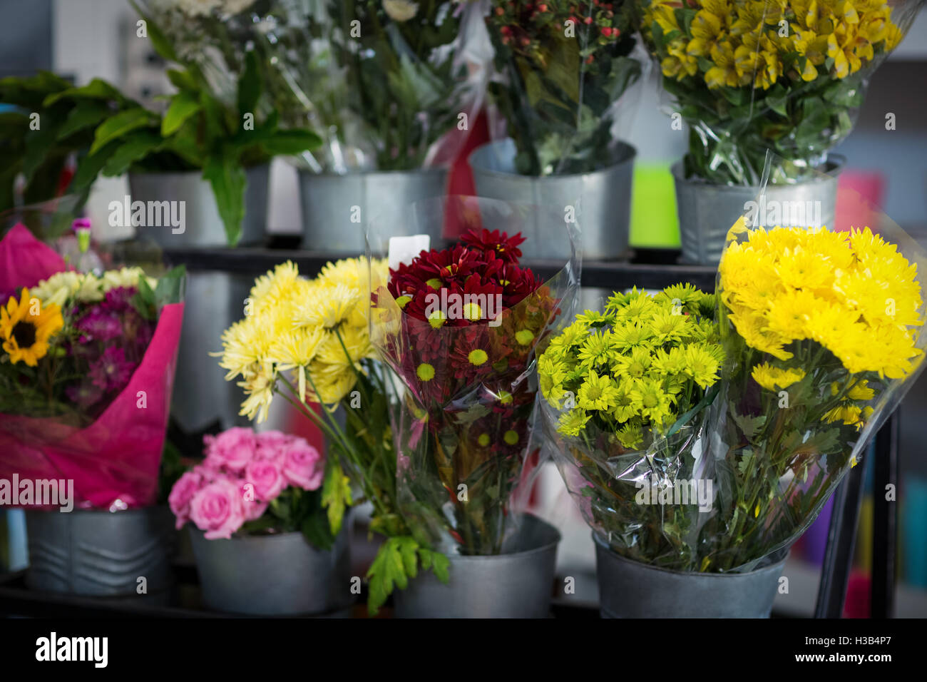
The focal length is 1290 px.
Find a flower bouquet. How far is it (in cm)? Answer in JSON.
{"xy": [468, 394], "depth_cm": 122.8}
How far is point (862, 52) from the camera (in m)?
1.25
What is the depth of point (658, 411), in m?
1.12
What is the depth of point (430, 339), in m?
1.20
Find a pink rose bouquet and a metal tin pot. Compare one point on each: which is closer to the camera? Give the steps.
Pink rose bouquet: pixel (255, 488), depth ≈ 139.3 cm
Metal tin pot: pixel (682, 591), depth ≈ 124.3 cm
Comparison: 124.3 < 139.3
Closer to the camera: metal tin pot
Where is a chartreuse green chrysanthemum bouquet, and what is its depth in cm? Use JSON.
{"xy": [632, 415], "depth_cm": 114.1}
